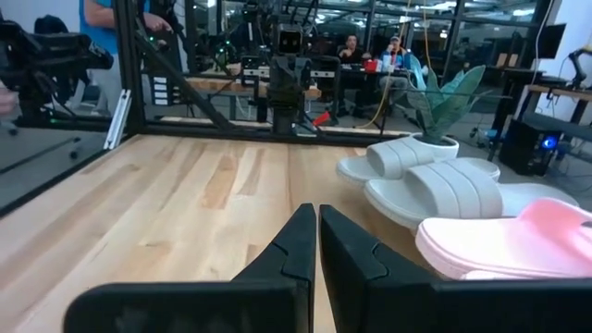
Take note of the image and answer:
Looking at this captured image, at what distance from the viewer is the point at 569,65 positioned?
3328mm

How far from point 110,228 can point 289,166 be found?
34.1 centimetres

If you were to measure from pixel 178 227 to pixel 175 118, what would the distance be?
49.0 centimetres

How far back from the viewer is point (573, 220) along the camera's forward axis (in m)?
0.28

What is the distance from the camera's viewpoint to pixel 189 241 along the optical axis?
0.37m

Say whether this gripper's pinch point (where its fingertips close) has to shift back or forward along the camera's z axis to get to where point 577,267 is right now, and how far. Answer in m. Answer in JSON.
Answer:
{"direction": "forward", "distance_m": 0.145}

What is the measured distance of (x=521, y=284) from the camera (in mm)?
36

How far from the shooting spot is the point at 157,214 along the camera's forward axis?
0.42 meters

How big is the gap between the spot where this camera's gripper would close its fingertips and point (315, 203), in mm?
380

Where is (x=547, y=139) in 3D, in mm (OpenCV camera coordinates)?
(2484, -246, 2933)

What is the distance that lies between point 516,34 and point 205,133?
15.109 feet

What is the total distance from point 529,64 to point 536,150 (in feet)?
4.18

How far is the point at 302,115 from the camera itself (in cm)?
76.3

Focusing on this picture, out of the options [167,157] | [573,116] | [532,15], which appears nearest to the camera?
[167,157]

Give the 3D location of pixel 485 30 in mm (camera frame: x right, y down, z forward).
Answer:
(2620, -1846, 4103)

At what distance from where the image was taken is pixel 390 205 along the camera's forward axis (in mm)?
354

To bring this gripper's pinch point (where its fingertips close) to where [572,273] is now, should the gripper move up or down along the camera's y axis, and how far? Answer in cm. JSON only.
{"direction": "down", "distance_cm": 7.2}

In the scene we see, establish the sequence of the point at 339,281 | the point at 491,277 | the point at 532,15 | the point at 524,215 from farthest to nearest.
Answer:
1. the point at 532,15
2. the point at 524,215
3. the point at 491,277
4. the point at 339,281

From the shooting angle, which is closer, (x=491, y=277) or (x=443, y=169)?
(x=491, y=277)

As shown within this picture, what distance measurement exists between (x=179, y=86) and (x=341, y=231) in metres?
0.73

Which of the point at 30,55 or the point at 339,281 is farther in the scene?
the point at 30,55

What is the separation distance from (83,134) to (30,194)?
307 millimetres

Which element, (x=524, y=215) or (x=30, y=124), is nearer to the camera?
(x=524, y=215)

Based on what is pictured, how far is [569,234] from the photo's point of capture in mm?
285

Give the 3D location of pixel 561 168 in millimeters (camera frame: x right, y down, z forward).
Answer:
(2724, 47, 3039)

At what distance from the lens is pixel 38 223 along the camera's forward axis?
382mm

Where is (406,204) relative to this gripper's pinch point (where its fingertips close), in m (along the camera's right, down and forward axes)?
(0.123, 0.030, 0.249)
